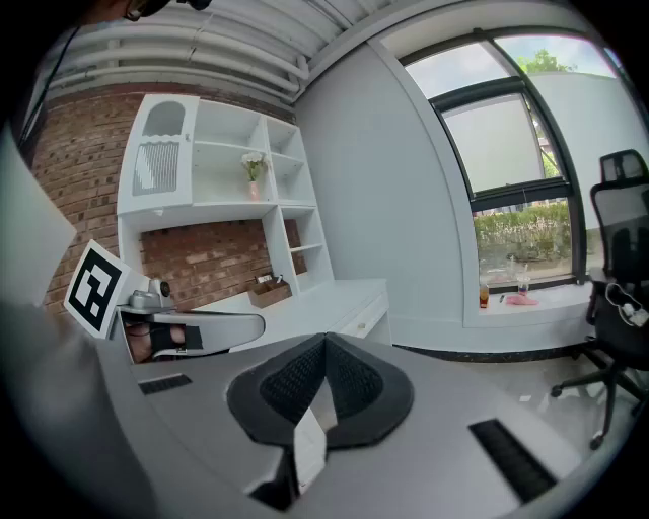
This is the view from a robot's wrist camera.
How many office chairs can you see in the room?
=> There is one office chair.
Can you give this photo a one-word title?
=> Workspace
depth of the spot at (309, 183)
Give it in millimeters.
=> 985 millimeters.
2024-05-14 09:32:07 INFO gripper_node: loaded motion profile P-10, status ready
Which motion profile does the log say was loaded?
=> P-10
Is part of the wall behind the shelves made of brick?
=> Yes, there is exposed brick behind the shelves.
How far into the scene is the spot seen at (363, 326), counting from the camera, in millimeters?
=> 573 millimeters.
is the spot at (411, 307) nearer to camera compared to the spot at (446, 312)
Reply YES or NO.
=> NO.
